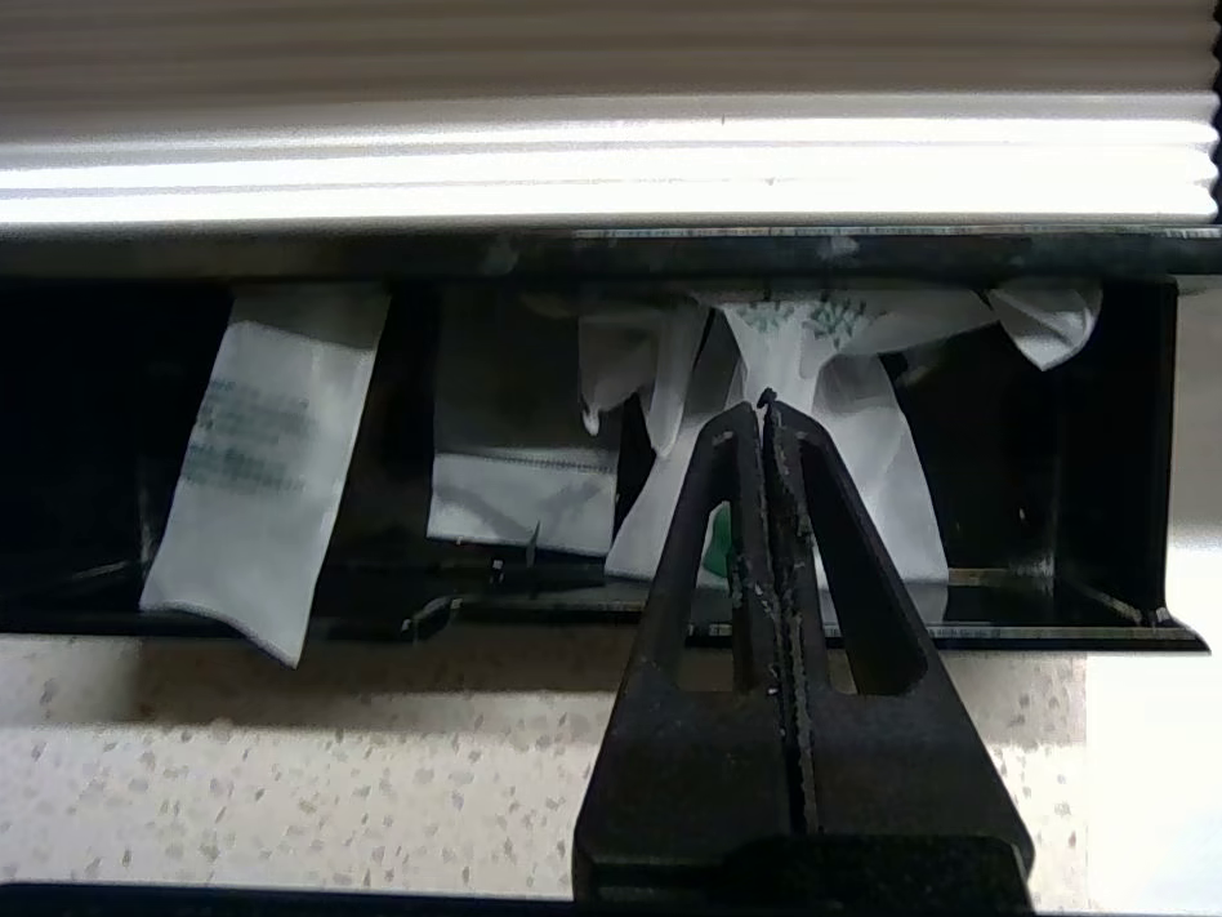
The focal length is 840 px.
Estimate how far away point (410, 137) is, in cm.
12.6
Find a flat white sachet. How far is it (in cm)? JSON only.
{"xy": [517, 424], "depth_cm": 17.4}
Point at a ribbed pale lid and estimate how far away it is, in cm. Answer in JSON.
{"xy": [551, 118], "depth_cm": 12.6}
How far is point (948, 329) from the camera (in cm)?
14.6
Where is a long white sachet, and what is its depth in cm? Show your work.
Position in the image: (252, 479)
Endpoints: (189, 440), (345, 480)
Size in pixels = √((345 − 189)² + (480 − 440)²) = 161 px
True size ≈ 2.6 cm
Depth = focal length × true size / size in pixels = 840 × 2.6 / 161 = 13.6 cm
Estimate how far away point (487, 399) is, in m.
0.173
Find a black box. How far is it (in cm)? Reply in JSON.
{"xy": [1134, 515], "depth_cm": 14.7}
